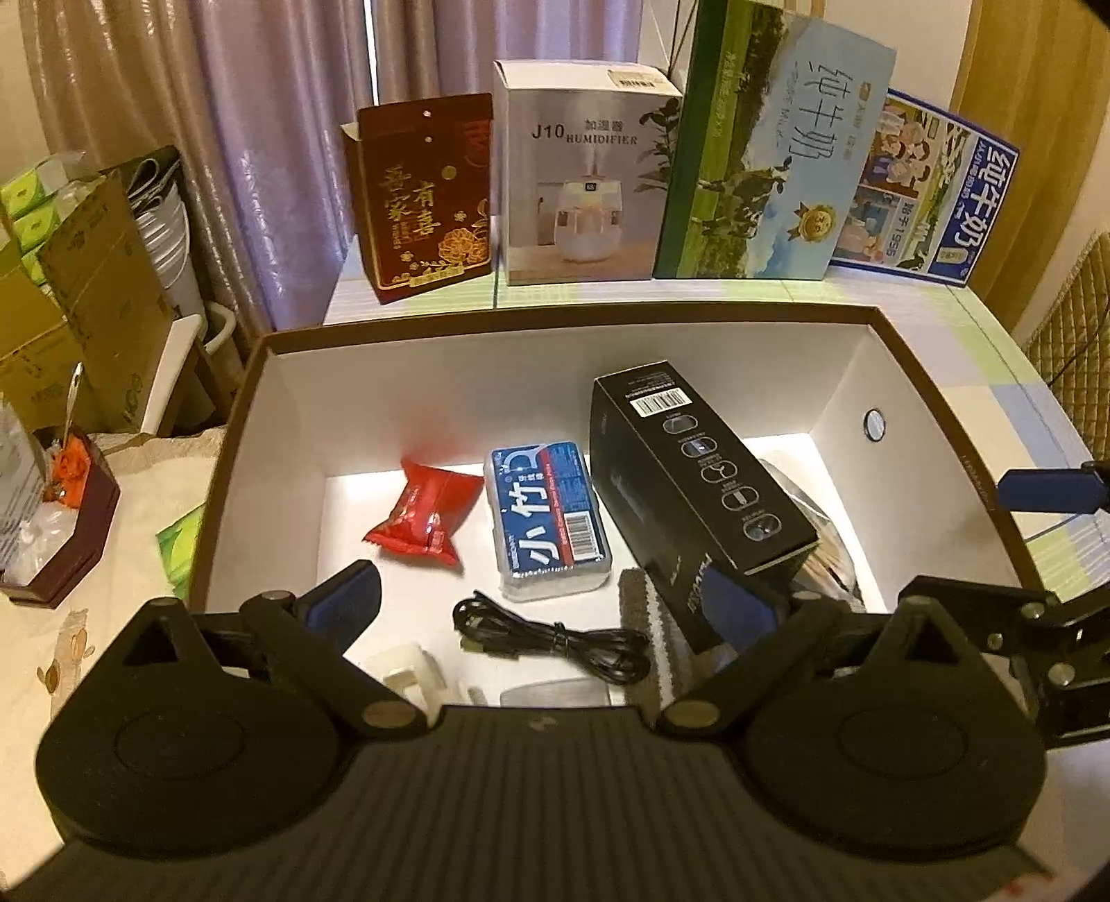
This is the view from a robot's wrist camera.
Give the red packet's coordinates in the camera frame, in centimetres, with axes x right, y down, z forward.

(-6.2, 4.1, 26.7)

